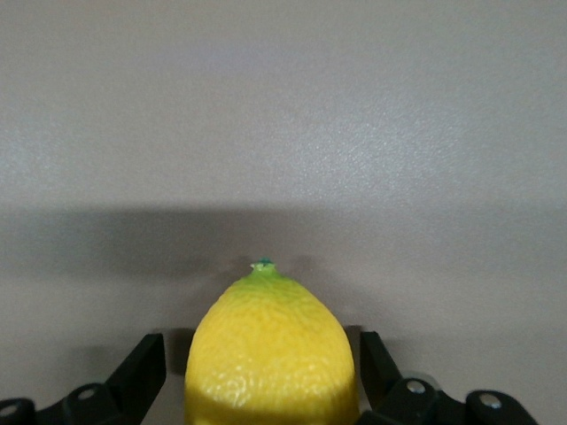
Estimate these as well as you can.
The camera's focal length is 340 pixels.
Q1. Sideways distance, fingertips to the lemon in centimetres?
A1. 0.6 cm right

